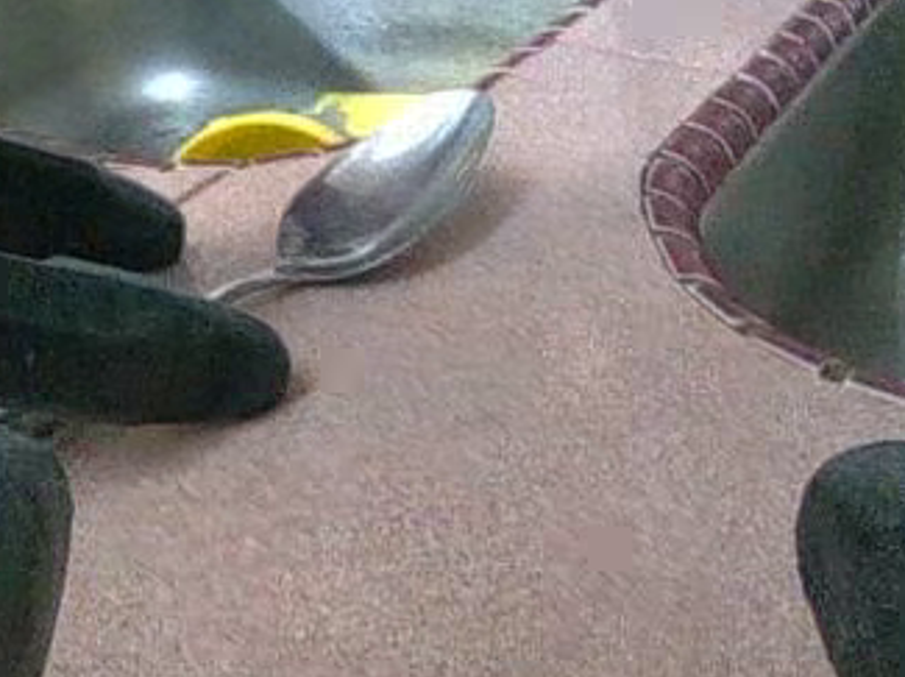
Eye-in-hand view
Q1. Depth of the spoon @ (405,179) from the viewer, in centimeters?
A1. 26.0

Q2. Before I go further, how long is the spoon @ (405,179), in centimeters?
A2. 7.1

